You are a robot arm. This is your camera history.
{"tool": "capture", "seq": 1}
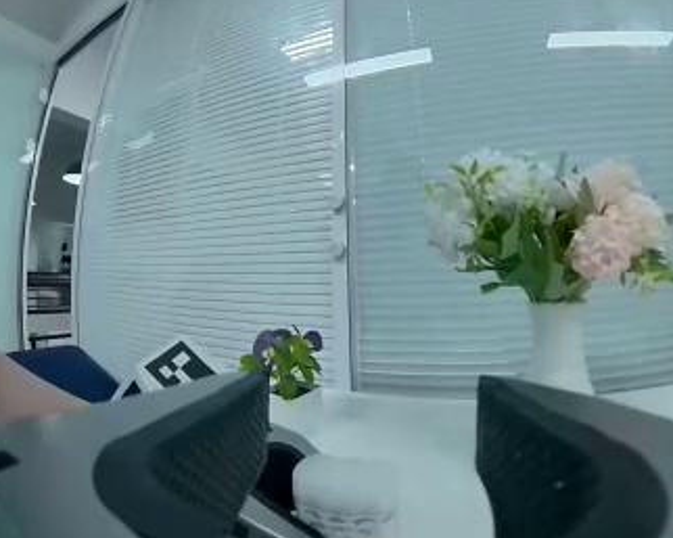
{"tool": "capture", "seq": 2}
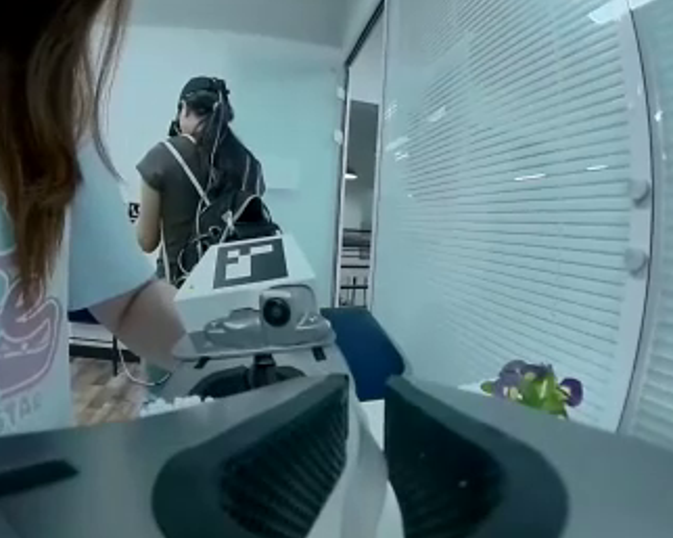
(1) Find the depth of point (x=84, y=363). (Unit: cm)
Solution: 261.2
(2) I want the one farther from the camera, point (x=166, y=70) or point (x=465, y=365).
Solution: point (x=166, y=70)
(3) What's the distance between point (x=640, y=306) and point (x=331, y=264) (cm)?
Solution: 203.1
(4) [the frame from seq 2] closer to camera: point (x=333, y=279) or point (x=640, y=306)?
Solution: point (x=640, y=306)
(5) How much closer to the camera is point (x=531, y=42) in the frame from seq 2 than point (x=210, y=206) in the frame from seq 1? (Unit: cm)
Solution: 33.6
